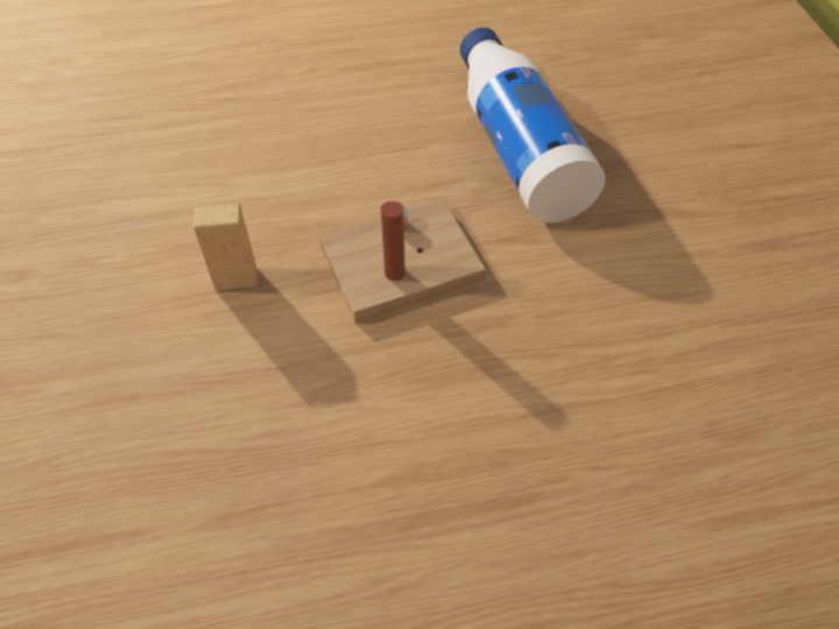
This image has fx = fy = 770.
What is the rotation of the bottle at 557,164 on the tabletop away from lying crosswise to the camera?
roughly 73 deg
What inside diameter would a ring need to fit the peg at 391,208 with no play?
roughly 1.3 cm
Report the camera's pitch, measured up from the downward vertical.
roughly 37 deg
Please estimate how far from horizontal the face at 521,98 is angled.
roughly 15 deg
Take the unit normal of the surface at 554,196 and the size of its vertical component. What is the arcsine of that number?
roughly 0 deg
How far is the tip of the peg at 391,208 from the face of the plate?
roughly 5.4 cm
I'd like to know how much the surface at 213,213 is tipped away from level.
roughly 0 deg
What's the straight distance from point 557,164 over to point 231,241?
roughly 19.7 cm
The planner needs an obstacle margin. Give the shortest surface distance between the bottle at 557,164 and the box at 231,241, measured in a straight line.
roughly 17.0 cm
